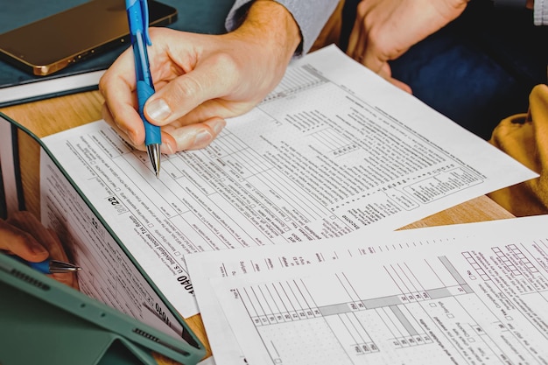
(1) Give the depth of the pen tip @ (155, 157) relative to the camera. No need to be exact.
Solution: 54 cm, roughly.
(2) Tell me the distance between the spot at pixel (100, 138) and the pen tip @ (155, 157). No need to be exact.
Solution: That's roughly 7 cm.
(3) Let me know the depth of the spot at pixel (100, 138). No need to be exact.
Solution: About 59 cm.
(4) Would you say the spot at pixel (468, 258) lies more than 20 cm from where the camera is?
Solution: Yes
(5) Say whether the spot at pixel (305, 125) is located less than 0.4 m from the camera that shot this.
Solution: No
